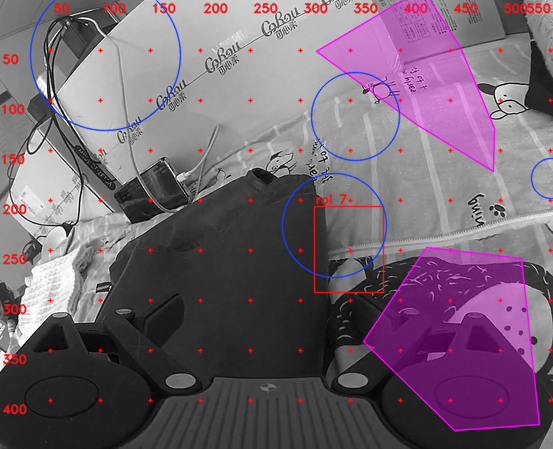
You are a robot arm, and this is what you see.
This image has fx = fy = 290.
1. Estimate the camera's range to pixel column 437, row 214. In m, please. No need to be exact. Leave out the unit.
0.16
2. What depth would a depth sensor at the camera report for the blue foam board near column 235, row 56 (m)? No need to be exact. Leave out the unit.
0.32
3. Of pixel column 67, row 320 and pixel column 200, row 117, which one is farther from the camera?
pixel column 200, row 117
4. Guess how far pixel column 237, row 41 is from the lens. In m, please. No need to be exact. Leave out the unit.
0.31
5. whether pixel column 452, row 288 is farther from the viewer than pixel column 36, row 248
no
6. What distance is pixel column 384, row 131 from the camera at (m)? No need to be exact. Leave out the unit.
0.23
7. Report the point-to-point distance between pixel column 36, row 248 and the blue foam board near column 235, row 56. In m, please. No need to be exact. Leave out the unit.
0.88
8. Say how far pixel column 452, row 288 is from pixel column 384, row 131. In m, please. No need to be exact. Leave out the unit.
0.15
